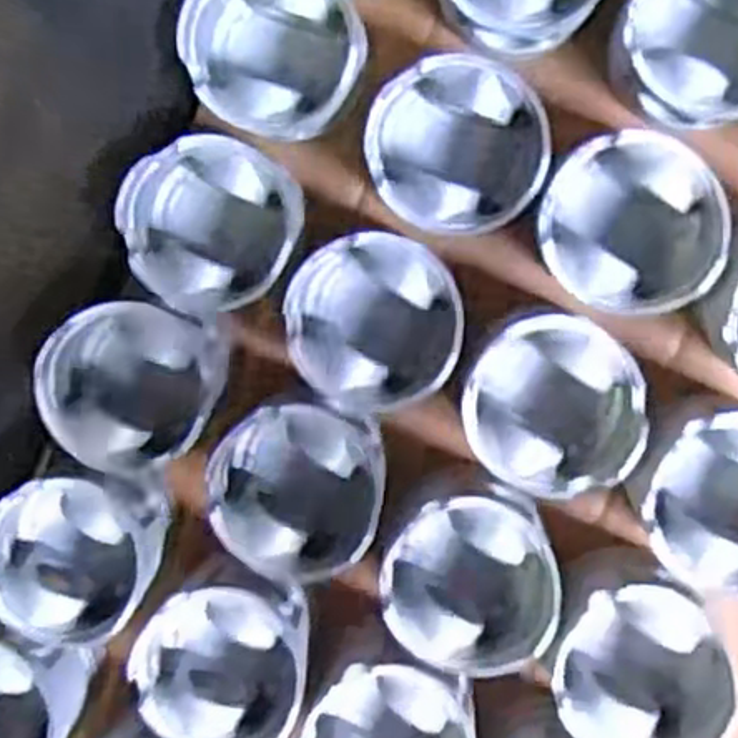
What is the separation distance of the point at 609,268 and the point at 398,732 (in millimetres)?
301

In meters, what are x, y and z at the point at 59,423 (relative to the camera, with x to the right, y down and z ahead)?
(-0.167, 0.029, 0.577)

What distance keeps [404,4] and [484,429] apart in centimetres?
24.7

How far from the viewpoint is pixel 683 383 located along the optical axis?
640mm

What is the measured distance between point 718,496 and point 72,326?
1.182ft

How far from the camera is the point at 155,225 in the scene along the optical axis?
598 mm

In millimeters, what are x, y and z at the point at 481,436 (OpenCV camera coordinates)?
(59, 35, 569)

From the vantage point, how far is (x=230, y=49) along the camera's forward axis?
587 mm

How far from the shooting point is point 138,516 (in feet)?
1.950

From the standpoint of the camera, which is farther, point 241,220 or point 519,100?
point 241,220

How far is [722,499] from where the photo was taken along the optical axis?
1.951 ft

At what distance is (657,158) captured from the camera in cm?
53.7

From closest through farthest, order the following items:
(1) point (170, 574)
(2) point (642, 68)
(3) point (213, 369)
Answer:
(2) point (642, 68), (3) point (213, 369), (1) point (170, 574)

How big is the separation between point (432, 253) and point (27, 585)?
287mm

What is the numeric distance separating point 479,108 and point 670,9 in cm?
12.4

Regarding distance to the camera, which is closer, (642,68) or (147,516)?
(642,68)

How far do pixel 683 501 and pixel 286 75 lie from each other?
325 mm

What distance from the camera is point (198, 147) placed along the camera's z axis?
0.556 meters

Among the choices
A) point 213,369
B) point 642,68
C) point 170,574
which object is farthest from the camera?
point 170,574

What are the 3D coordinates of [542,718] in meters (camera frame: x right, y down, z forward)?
(0.095, 0.191, 0.612)

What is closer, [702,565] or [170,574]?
[702,565]

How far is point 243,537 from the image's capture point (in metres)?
0.589

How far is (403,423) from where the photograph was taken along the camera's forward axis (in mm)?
662
